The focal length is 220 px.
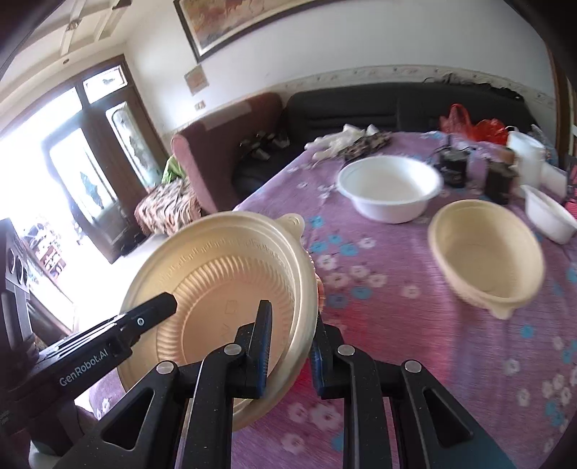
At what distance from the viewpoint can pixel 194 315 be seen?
0.169 meters

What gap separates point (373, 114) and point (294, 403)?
1483 millimetres

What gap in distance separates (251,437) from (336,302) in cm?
15.9

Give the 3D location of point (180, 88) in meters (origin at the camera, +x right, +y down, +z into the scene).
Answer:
(-1.231, -1.885, 1.876)

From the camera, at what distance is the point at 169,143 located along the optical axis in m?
2.614

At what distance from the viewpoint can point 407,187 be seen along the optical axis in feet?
1.000

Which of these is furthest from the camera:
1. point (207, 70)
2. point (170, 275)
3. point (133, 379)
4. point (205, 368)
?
point (207, 70)

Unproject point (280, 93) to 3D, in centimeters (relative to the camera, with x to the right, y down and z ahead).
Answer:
(-3.6, -131.9, 155.1)

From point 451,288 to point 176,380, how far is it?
0.800ft

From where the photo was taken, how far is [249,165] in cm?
129.8

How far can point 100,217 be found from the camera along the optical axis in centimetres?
212.5

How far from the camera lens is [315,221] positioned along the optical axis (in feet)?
1.063

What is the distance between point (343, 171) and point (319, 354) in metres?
0.293

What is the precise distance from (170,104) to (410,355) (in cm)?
318.4

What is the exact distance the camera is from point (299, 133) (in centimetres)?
144.4

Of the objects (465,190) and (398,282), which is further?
(465,190)

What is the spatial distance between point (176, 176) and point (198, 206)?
3.959 feet

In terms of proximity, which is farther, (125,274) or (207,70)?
(125,274)

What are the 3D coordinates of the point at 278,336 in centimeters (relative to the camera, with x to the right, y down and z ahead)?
(-0.4, 5.7, 13.8)

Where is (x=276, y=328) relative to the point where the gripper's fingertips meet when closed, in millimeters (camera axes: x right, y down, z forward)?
(-7, 17, 12)

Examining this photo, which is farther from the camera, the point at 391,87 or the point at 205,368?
the point at 391,87

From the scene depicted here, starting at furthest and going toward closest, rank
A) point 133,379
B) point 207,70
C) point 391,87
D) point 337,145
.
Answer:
point 207,70
point 391,87
point 337,145
point 133,379

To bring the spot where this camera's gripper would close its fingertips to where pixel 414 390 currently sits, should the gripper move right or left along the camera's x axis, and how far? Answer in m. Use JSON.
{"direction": "right", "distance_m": 0.041}

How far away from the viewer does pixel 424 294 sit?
0.626 ft

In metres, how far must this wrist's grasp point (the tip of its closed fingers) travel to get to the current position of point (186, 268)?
0.094

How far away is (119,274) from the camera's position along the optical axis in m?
1.974

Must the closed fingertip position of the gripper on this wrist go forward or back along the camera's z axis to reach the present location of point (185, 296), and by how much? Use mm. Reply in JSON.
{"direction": "forward", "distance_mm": 41}
